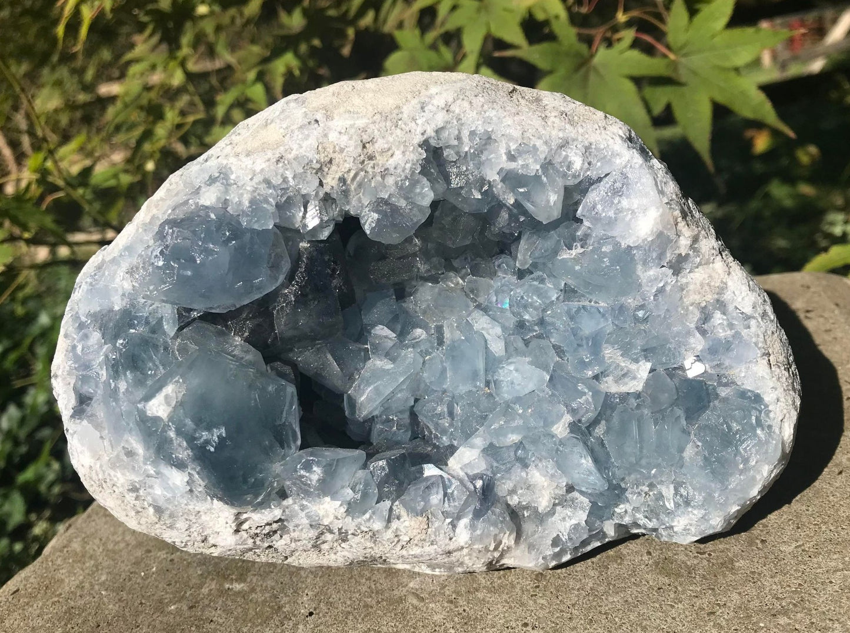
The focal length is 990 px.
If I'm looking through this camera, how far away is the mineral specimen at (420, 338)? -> 11.1 in
